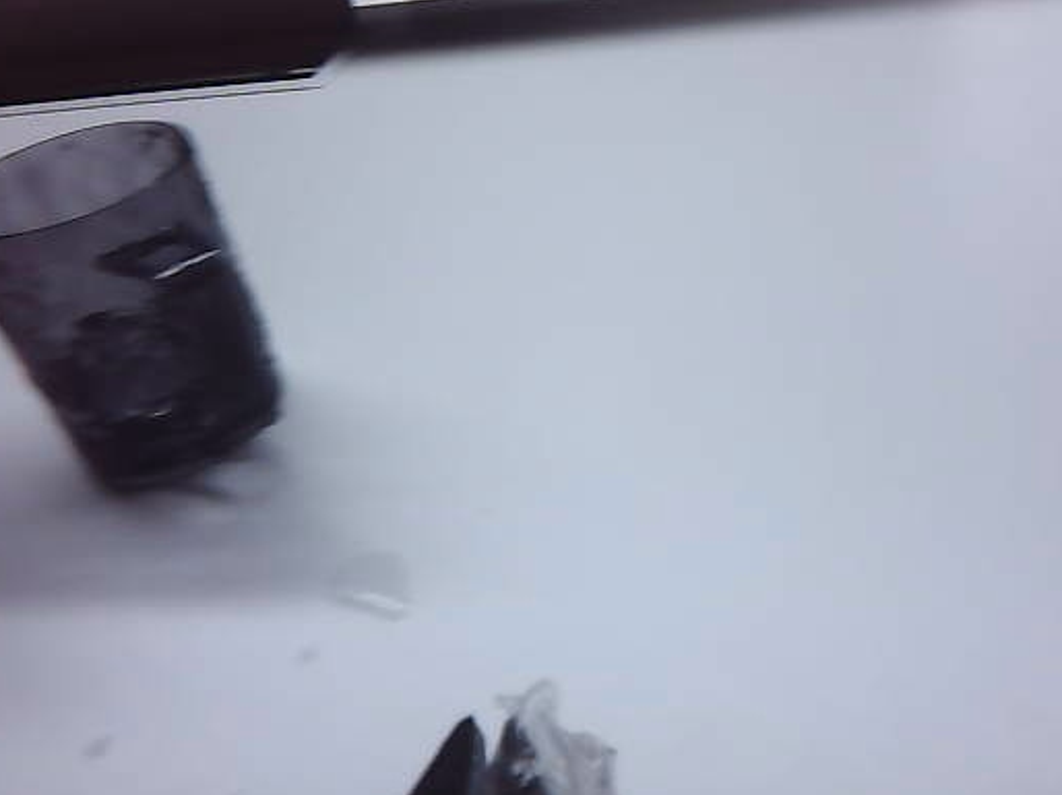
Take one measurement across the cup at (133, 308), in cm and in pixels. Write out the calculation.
Real span ≈ 12.3 cm
Endpoints: (38, 143), (223, 462)
Span in the image = √((223 − 38)² + (462 − 143)²) = 369 px
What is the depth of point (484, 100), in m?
0.548
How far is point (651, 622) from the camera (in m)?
0.245
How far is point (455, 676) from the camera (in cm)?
24.1
